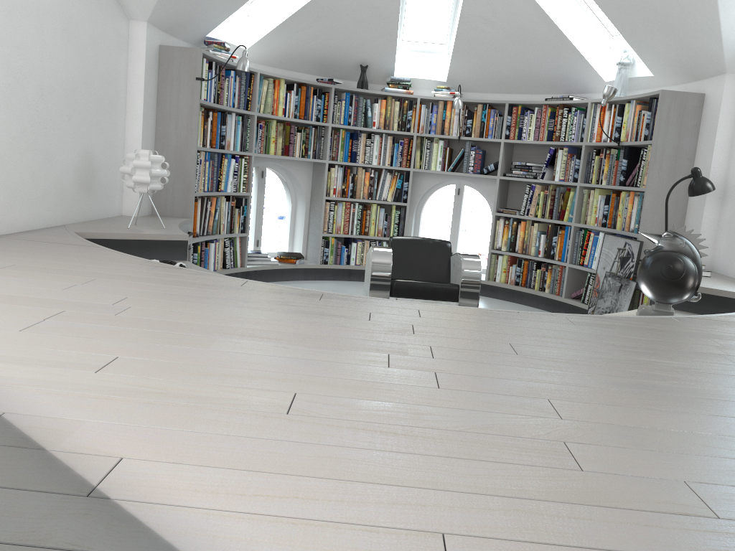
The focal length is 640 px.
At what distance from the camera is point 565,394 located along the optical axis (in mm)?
1636

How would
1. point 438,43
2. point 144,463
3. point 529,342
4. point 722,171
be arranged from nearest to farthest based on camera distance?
point 144,463
point 529,342
point 722,171
point 438,43

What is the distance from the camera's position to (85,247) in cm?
326

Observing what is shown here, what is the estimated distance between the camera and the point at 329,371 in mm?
1651

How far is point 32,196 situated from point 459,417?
10.5ft

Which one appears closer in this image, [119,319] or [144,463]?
[144,463]

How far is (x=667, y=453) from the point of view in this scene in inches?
52.0

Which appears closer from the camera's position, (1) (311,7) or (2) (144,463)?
(2) (144,463)

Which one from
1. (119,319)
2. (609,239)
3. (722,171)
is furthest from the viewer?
(609,239)

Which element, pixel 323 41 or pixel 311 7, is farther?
pixel 323 41

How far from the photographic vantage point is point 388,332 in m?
2.11

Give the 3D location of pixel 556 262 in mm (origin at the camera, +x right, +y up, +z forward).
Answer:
(1846, -64, 6211)

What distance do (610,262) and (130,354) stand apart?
4.70 meters

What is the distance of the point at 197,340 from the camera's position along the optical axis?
182 centimetres

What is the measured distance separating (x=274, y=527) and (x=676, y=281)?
3.14 metres

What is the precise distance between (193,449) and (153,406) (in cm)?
22

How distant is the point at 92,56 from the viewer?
425cm

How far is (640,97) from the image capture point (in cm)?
530

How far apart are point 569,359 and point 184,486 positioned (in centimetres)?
134

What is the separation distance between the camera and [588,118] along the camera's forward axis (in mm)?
5908

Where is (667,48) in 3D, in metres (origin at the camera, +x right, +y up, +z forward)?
(2.36, 1.63, 4.99)

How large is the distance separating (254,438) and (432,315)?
1.30 metres

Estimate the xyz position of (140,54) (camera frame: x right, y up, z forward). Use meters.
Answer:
(-1.72, 1.53, 4.82)
